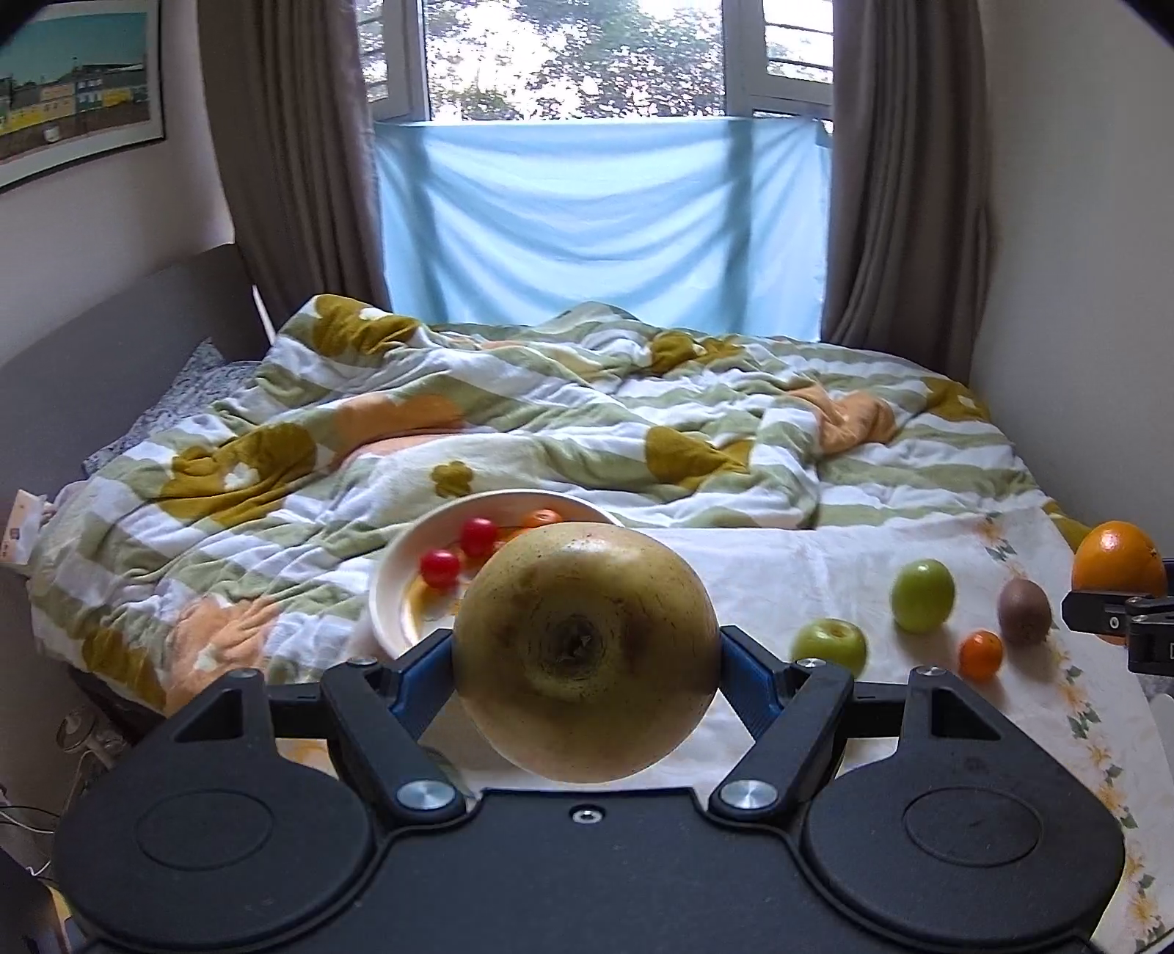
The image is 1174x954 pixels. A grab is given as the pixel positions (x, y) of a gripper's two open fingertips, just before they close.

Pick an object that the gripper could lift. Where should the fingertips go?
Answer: [[880, 597], [956, 615]]

